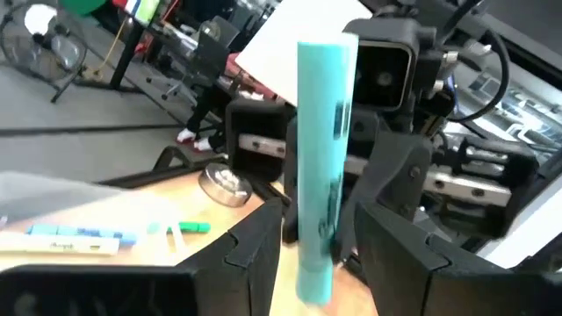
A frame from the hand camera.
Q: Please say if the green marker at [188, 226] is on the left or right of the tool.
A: left
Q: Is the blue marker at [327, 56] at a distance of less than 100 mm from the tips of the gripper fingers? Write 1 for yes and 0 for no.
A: 1
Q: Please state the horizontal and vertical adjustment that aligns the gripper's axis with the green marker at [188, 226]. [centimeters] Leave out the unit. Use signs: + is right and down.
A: [-17.8, 22.4]
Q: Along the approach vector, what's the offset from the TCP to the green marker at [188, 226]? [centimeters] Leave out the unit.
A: 33.1
